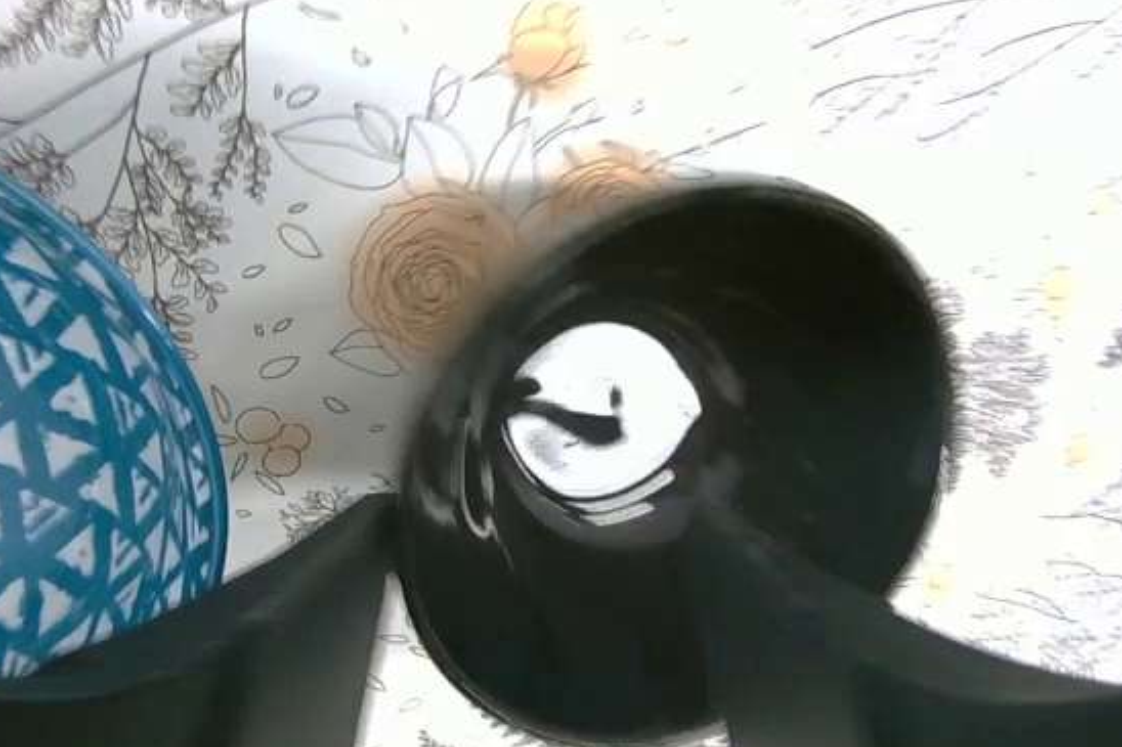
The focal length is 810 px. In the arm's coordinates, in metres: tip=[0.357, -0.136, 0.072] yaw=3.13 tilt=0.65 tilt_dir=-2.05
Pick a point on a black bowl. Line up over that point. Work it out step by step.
Black bowl: at (742, 320)
Going straight down, the gripper lands at: (493, 456)
Error right in the image ~ 0.051 m
Error up in the image ~ 0.031 m
Image right, in the arm's axes = (cos(yaw), sin(yaw)) = (cos(3.13), sin(3.13)) = (-1.000, 0.012)
Image up, in the arm's axes = (-sin(yaw), cos(yaw)) = (-0.012, -1.000)
Move = error right * image right + error up * image up = 0.051 * (-1.000, 0.012) + 0.031 * (-0.012, -1.000) = (-0.051, -0.030) m
Target = tip + move = (0.357, -0.136) + (-0.051, -0.030) = (0.306, -0.166) m
Distance to move = sqrt((-0.051)**2 + (-0.030)**2) = 0.059 m
Lined up before moving (within 0.02 m)? 0.059 >= 0.02, so no
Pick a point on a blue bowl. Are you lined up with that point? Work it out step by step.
Blue bowl: at (68, 488)
Going straight down, the gripper lands at: (493, 456)
Error right in the image ~ -0.085 m
Error up in the image ~ 0.002 m
Image right, in the arm's axes = (cos(yaw), sin(yaw)) = (cos(3.13), sin(3.13)) = (-1.000, 0.012)
Image up, in the arm's axes = (-sin(yaw), cos(yaw)) = (-0.012, -1.000)
Move = error right * image right + error up * image up = -0.085 * (-1.000, 0.012) + 0.002 * (-0.012, -1.000) = (0.085, -0.003) m
Target = tip + move = (0.357, -0.136) + (0.085, -0.003) = (0.442, -0.139) m
Distance to move = sqrt(0.085**2 + (-0.003)**2) = 0.085 m
Lined up (within 0.02 m)? 0.085 >= 0.02, so no
